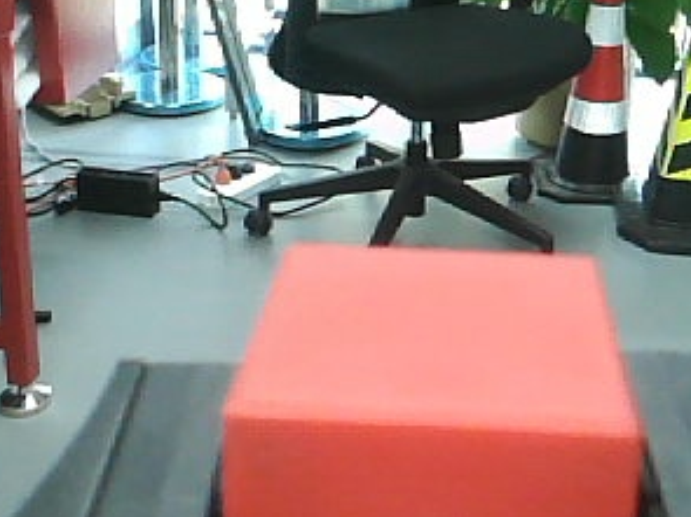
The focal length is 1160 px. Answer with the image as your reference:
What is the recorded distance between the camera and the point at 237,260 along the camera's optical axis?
2.301 m

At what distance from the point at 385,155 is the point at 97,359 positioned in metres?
0.844

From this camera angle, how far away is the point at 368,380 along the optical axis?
0.087m

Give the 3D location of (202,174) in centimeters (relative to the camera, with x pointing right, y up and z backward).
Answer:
(-32.4, 19.3, -266.2)

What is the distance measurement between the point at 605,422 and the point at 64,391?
1.881 m

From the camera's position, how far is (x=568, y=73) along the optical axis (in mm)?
2094

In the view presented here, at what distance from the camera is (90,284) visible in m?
2.227

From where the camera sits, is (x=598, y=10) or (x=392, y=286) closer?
(x=392, y=286)

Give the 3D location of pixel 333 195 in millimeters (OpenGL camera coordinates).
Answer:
(-23, 129, -2370)

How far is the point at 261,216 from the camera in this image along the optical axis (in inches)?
93.79

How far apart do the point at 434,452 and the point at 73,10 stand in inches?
73.65

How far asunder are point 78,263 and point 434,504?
2283mm

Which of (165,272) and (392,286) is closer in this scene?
(392,286)

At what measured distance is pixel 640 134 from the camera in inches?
112.90

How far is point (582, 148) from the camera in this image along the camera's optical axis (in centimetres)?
255.0

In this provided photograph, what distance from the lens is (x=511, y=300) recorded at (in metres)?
0.098

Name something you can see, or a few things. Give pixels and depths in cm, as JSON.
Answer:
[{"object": "magnetic block", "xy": [432, 473], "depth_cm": 8.5}]

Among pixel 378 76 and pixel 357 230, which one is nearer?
pixel 378 76
